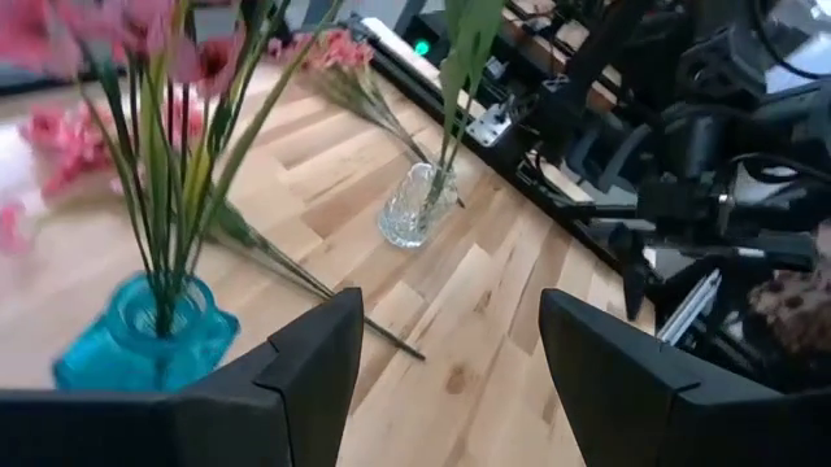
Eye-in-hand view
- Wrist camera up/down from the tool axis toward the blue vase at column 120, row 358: down
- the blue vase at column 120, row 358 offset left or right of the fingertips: 15.8 centimetres left
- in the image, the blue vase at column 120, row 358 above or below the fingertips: below
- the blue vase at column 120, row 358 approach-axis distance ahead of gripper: 7.6 centimetres
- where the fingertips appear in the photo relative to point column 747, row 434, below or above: above
